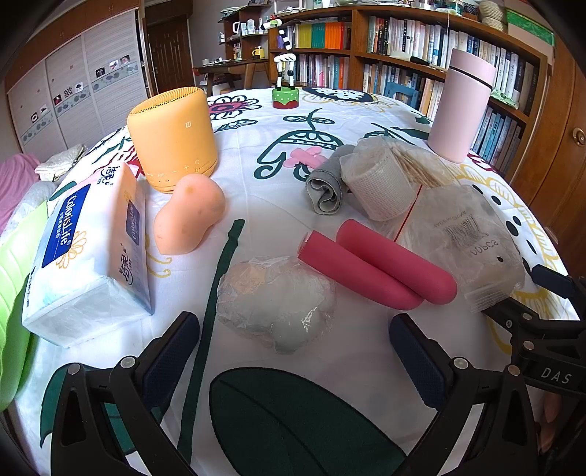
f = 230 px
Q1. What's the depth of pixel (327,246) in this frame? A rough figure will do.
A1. 0.10 metres

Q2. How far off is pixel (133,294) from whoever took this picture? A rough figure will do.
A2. 0.09 metres

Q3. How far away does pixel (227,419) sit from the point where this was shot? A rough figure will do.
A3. 0.08 metres

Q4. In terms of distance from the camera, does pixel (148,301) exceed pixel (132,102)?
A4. no

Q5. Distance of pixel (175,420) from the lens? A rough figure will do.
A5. 0.07 metres

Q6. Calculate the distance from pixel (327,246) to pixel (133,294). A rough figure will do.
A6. 0.10 metres

